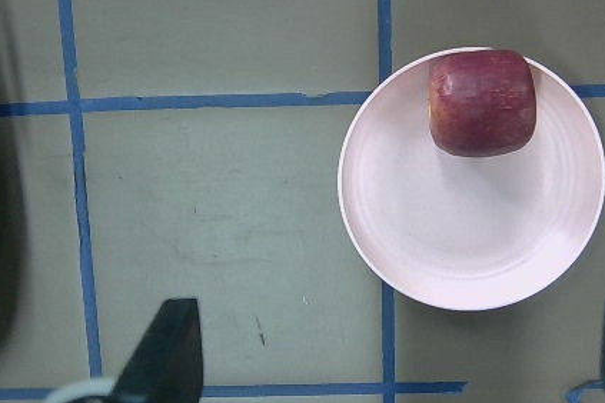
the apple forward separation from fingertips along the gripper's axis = 289 millimeters
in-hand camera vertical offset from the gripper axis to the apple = 21 millimeters up
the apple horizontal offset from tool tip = 66 millimeters to the right
